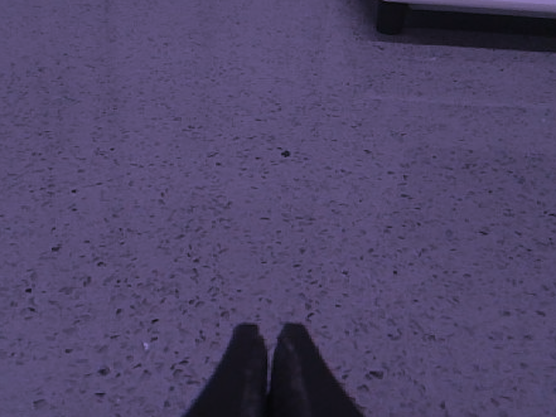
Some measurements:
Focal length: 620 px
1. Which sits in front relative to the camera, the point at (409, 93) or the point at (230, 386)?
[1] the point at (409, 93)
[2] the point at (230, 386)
[2]
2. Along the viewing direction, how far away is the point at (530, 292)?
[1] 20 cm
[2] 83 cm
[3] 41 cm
[1]
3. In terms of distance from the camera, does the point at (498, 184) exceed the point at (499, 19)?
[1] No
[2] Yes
[1]
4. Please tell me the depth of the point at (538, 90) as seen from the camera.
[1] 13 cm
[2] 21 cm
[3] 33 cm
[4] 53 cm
[3]
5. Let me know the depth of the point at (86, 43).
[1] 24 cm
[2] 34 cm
[2]
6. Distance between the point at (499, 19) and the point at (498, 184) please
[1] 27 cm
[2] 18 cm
[2]
